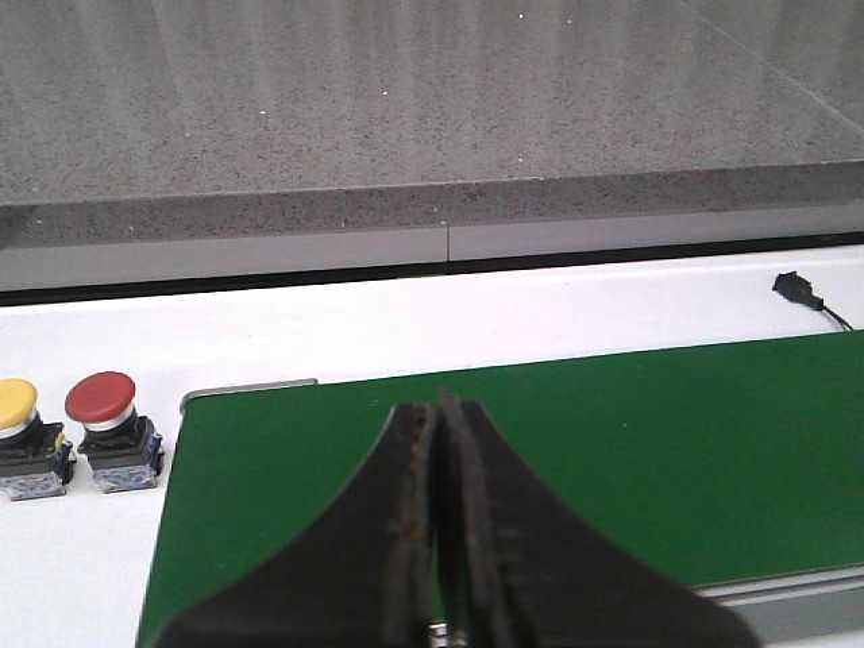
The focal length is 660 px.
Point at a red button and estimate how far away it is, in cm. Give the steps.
Position in the image: (103, 394)
Edge pixels: (67, 399), (134, 394)
Apparent size = √((134 - 67)² + (399 - 394)²) = 67 px
Physical size ≈ 3.7 cm
Distance from the camera = focal length × physical size / apparent size = 660 × 3.7 / 67 = 36.4 cm
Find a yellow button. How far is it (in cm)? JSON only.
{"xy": [19, 394], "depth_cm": 38.9}
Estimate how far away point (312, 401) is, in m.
0.389
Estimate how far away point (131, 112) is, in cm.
63.8
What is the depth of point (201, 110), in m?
0.643
